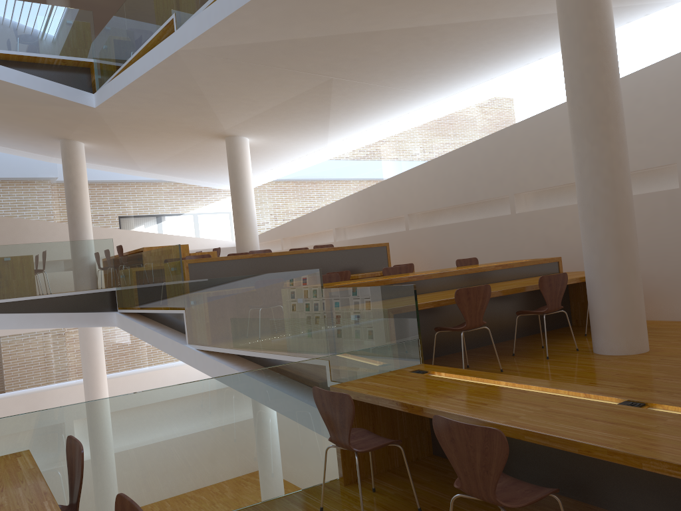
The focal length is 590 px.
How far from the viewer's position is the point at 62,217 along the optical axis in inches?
518

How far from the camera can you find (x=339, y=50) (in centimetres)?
683

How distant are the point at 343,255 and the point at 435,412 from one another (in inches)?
225

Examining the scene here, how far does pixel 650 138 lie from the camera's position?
6289 millimetres

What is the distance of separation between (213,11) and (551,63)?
4.16 m

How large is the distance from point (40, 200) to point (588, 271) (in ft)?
38.9

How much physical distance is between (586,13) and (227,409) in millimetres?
4126

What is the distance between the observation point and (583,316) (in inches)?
257

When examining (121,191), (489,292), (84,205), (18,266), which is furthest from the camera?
(121,191)

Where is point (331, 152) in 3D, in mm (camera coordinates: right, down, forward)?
(-177, -2037, 11618)

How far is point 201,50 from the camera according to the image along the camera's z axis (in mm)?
6662

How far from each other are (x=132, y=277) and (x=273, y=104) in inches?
130

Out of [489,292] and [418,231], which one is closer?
[489,292]

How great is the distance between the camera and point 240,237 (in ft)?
35.2

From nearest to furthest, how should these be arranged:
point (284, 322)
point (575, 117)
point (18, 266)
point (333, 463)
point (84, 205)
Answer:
point (333, 463)
point (575, 117)
point (284, 322)
point (18, 266)
point (84, 205)

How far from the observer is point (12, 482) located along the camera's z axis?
2.37m

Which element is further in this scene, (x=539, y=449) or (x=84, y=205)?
(x=84, y=205)

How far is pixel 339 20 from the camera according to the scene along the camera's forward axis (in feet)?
19.6

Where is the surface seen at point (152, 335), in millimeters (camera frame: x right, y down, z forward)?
(-2533, 1072, 7952)

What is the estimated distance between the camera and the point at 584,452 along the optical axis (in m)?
2.16

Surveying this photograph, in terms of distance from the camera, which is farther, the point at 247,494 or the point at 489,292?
the point at 489,292

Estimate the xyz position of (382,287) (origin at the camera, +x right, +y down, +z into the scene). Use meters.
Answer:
(0.30, 0.24, 4.31)

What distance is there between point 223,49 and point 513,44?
131 inches
